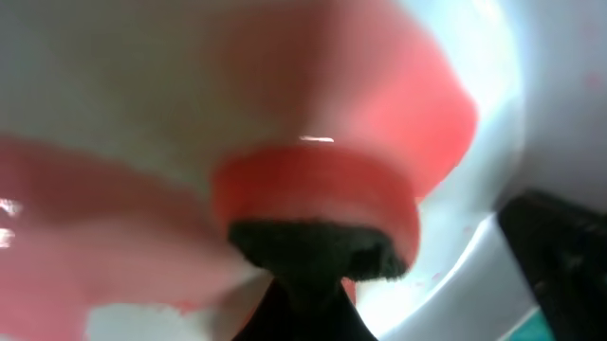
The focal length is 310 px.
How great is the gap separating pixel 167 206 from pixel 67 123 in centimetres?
2.9

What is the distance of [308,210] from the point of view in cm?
8.2

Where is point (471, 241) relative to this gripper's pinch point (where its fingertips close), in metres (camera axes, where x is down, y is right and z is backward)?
(-0.008, 0.063, -0.018)

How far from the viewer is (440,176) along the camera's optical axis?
0.094m

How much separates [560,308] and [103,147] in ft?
0.398

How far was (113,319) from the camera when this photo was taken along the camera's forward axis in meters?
0.092

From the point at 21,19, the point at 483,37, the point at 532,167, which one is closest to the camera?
the point at 21,19

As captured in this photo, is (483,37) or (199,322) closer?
(483,37)

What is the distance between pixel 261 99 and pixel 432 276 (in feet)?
0.314

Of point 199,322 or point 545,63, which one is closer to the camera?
point 545,63

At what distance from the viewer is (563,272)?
0.081 m

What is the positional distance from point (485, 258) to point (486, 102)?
6.5 centimetres

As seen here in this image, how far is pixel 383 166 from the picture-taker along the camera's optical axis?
8.7 centimetres

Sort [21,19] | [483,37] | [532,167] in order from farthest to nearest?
[532,167], [483,37], [21,19]

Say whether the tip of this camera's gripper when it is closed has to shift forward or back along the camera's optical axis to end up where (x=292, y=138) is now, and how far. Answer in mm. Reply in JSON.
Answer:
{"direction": "back", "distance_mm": 17}

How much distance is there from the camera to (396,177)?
0.090m

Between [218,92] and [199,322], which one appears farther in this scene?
[199,322]

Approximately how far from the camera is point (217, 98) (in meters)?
0.069

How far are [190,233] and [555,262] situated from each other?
3.90 inches

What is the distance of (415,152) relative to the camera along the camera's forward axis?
0.088m

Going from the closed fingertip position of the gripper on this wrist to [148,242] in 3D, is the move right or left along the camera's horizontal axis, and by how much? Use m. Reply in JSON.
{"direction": "left", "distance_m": 0.042}

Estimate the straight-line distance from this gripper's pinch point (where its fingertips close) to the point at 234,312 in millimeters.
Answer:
25

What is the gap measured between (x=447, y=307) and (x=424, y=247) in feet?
0.125

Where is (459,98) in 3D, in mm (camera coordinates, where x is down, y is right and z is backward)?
(-19, 41, -80)

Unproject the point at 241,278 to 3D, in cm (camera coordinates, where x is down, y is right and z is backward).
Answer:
(3.3, -1.9, -9.4)

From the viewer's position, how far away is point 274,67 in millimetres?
68

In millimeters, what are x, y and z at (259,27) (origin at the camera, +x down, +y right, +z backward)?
(-29, -9, -61)
